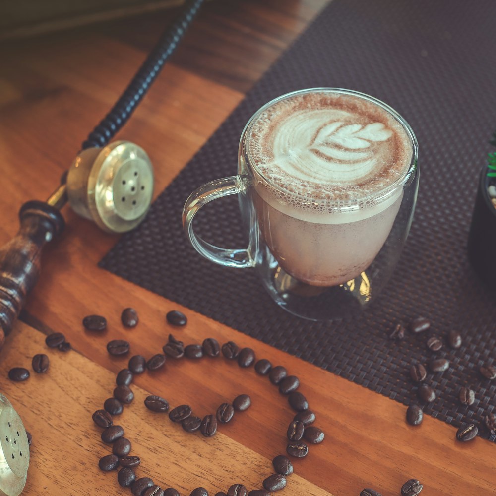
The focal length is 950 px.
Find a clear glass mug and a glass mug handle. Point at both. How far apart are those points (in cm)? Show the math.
Clear glass mug: pixel (321, 239), depth ~ 46.3 cm
Glass mug handle: pixel (204, 199), depth ~ 46.8 cm
Offset in the image plane ~ 6.1 cm
Depth offset = 46.8 - 46.3 = 0.5 cm
Distance = sqrt(offset in the image plane**2 + depth offset**2) = sqrt(6.1**2 + 0.5**2) = 6.1 cm
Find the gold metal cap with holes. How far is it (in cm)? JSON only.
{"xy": [111, 186], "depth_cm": 51.9}
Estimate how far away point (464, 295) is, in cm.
51.9
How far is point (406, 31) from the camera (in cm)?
68.7
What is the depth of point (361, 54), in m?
0.666
